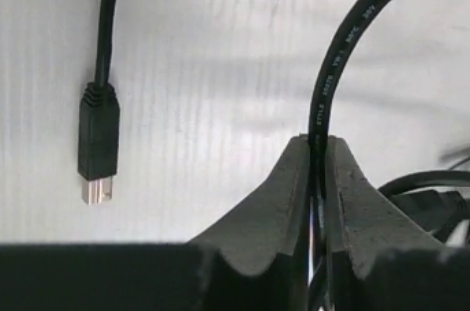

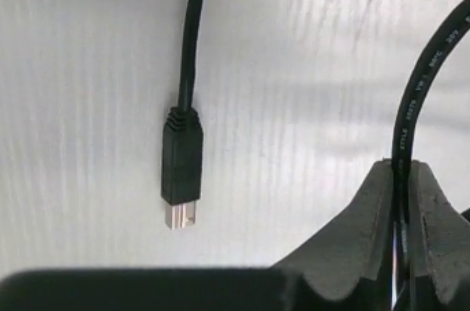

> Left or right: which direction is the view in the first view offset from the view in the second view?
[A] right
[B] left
A
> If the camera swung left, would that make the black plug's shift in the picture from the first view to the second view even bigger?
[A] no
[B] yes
B
